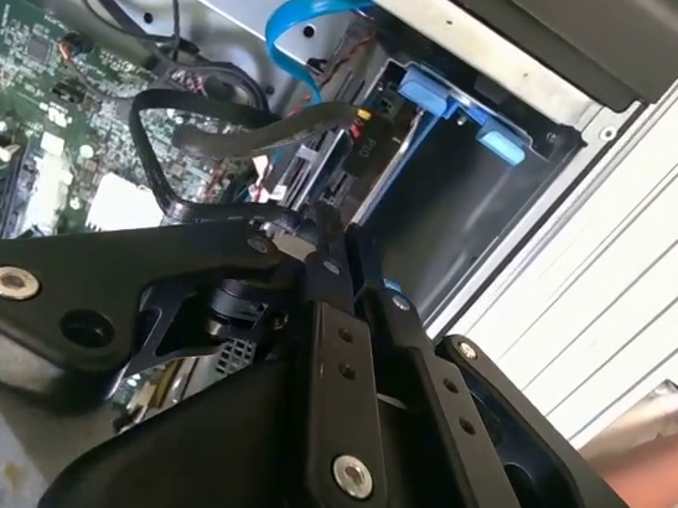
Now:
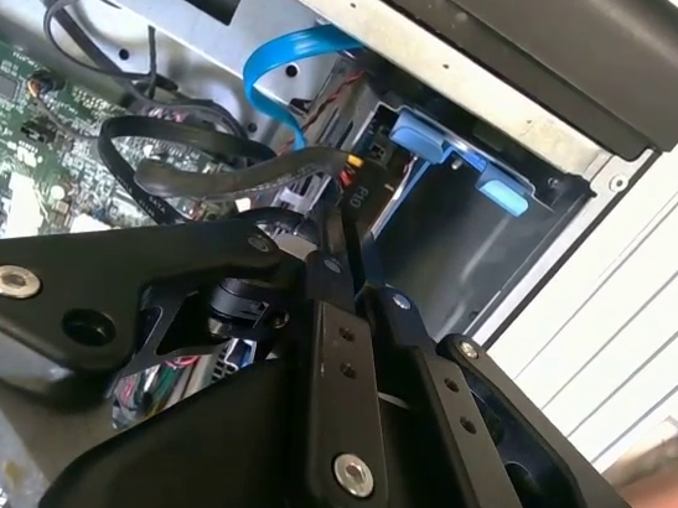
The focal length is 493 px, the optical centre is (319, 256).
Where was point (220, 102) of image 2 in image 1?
[239, 65]
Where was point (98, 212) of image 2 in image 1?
[124, 171]
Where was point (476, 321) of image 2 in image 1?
[475, 264]
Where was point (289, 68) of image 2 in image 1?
[307, 29]
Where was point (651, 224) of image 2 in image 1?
[657, 188]
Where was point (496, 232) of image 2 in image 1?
[498, 185]
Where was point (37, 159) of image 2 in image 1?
[67, 119]
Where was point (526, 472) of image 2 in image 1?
on the gripper
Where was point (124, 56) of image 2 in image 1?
[148, 20]
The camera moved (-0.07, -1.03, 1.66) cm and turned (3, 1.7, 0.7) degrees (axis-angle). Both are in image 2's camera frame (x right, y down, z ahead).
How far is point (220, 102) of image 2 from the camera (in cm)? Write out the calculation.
Match in image 1: (239, 65)
Lens distortion: small
With the camera's turn undone = (239, 65) rotated by (-3, -1.7, -0.7) degrees = (223, 94)
Parallax in y = 94 - 102 = -8 px, too small to triangulate
Depth ≈ 28.6 cm
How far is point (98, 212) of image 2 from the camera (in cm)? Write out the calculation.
Match in image 1: (124, 171)
Lens distortion: small
With the camera's turn undone = (124, 171) rotated by (-3, -1.7, -0.7) degrees = (108, 199)
Parallax in y = 199 - 212 = -13 px
Pixels from centre = 199 - 256 = -57 px
Depth = (focal length * move down - pixels from centre * move ahead) / parallax = (493 * (-1.03) - (-57) * 1.66) / (-13) = (-507.79 - (-94.62)) / (-13) = -413.17 / (-13) = 31.8 cm
